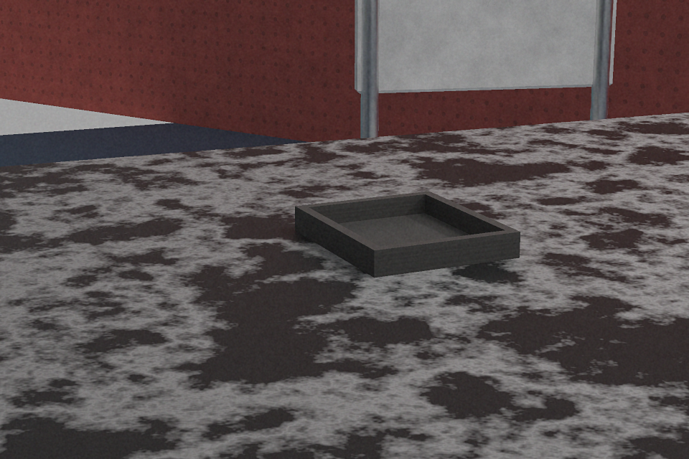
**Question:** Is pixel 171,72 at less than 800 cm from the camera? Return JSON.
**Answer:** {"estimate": true}

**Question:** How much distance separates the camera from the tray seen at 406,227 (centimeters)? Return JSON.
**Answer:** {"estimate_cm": 81.6}

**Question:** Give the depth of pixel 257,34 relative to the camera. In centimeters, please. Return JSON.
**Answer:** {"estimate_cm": 500.8}

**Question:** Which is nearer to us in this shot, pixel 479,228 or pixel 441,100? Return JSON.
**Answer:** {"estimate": "pixel 479,228"}

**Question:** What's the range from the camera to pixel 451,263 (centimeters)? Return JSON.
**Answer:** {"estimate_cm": 75.1}

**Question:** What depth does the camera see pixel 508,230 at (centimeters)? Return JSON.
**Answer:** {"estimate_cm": 76.7}

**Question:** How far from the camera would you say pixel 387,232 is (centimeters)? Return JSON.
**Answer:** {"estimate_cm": 80.6}

